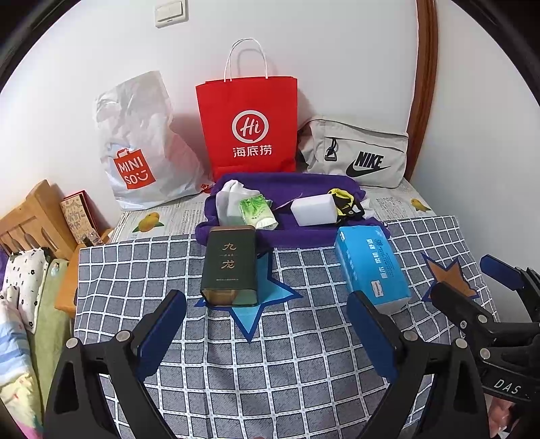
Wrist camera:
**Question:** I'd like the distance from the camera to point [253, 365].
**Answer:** 25 centimetres

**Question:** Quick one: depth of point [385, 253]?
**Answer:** 30 centimetres

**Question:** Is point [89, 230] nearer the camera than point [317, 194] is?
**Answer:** no

